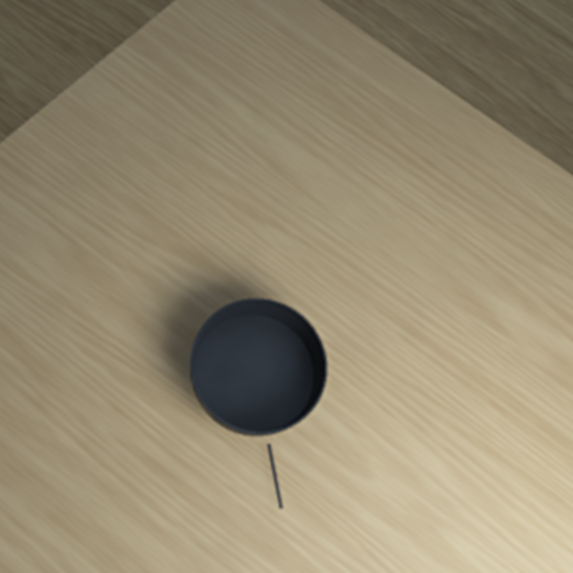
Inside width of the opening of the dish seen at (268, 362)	13 cm
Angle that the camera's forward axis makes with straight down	25°
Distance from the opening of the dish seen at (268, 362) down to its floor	4 cm
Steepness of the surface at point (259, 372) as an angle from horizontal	0°
